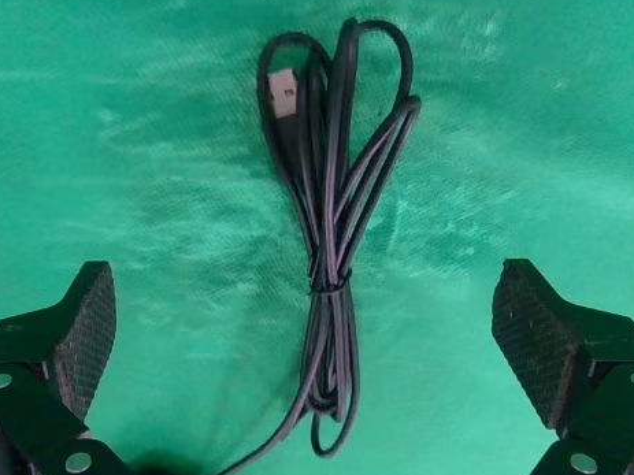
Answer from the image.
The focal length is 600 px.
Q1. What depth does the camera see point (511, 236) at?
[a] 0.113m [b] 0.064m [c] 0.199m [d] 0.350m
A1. c

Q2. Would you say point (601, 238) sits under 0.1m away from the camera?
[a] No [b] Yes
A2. a

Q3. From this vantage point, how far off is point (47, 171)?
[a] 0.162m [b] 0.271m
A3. a

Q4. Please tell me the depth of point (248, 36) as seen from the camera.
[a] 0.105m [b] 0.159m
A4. b

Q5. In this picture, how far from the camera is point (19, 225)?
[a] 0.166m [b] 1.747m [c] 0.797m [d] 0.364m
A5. a

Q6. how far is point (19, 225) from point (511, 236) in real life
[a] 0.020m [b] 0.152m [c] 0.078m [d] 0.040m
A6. b

